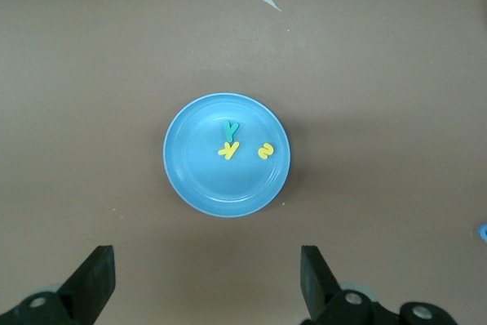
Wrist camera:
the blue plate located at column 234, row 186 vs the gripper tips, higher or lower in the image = Higher.
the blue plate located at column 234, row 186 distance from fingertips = 34.4 centimeters.
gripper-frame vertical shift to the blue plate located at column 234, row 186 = Down 5.4 centimeters.
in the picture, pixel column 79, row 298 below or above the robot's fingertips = Below.
